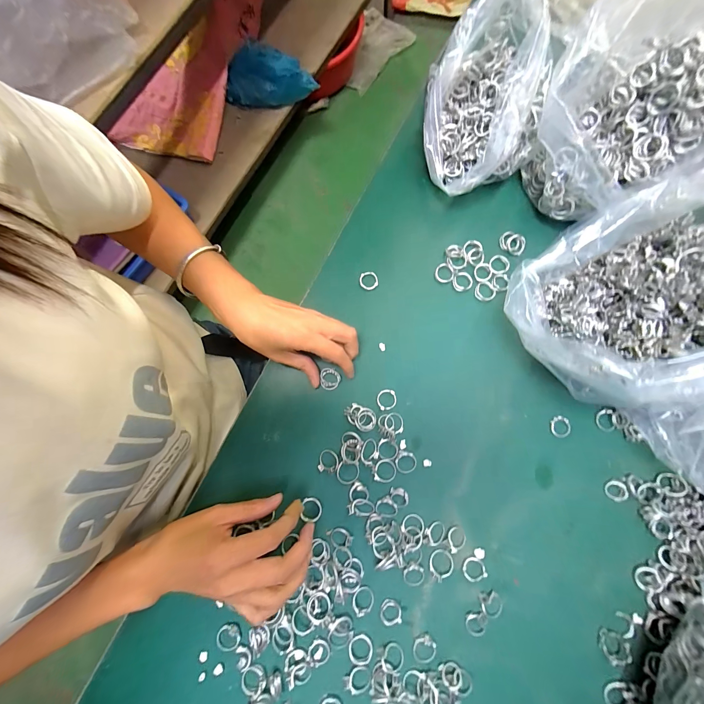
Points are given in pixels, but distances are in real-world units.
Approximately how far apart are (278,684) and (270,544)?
15.2cm

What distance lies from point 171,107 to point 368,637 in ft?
4.675

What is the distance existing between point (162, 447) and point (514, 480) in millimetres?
331

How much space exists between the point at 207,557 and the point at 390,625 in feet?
0.611

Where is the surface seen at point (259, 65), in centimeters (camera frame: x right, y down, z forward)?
(-27.6, -85.3, 91.4)

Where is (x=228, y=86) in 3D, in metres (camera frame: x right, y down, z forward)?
(-0.395, -0.850, 0.983)

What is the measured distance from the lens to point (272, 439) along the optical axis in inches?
12.78

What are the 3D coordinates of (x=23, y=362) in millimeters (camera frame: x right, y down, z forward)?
(-164, 5, 154)

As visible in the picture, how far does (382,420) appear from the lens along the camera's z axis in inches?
12.67

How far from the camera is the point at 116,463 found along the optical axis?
0.198 meters

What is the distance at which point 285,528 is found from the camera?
0.257 metres

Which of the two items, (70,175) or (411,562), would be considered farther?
(411,562)

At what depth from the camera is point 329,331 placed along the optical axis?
29.9 cm

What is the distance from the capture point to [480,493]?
315 mm

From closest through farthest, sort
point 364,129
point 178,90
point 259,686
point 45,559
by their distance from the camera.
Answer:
point 45,559 → point 259,686 → point 178,90 → point 364,129

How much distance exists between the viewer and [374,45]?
1.241 m

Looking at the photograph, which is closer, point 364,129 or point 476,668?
point 476,668

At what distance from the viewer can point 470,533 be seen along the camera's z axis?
0.304m

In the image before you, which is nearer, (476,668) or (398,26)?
(476,668)

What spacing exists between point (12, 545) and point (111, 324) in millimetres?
128

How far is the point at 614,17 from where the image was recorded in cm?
26.2

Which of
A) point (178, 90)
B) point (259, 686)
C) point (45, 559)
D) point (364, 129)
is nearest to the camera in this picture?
point (45, 559)

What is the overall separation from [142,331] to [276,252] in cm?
103.4
